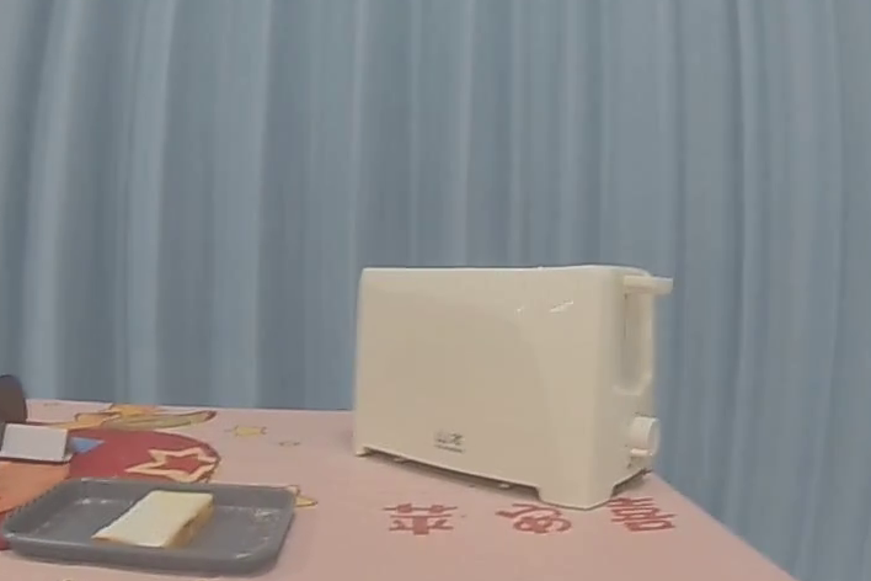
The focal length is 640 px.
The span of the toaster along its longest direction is 9 in.
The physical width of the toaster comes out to 6 in.
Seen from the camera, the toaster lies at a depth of 17 in.
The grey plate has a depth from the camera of 15 in.
